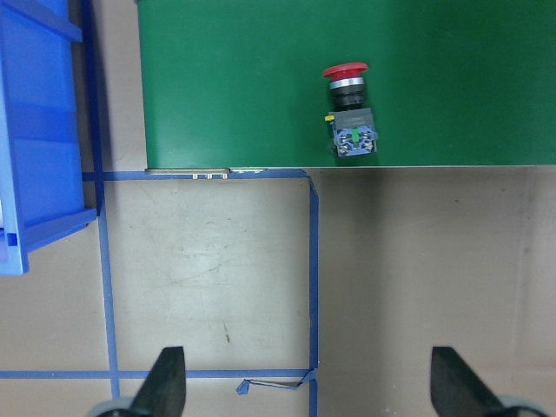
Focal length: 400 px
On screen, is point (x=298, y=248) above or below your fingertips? above
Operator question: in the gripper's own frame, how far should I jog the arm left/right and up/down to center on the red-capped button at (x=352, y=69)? 49 millimeters to the right, 157 millimeters up
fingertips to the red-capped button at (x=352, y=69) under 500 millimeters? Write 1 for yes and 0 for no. 1
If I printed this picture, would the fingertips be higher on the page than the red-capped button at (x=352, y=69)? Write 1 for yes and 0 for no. 0
